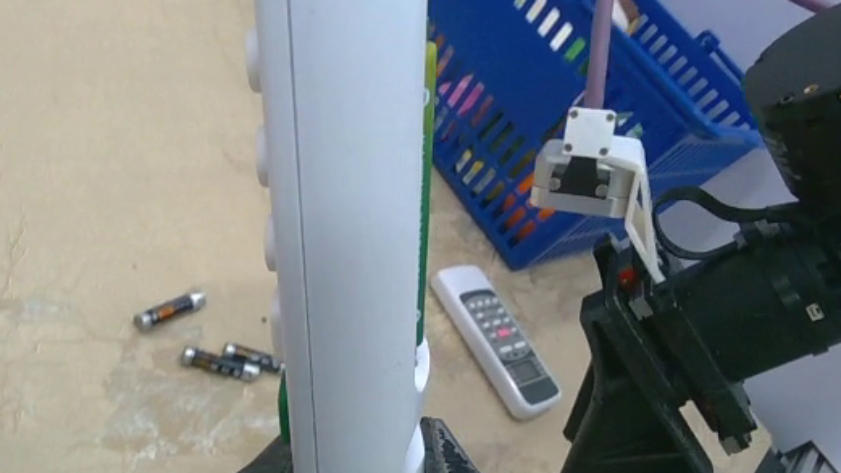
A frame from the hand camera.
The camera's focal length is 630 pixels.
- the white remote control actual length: 132 mm.
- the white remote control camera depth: 475 mm.
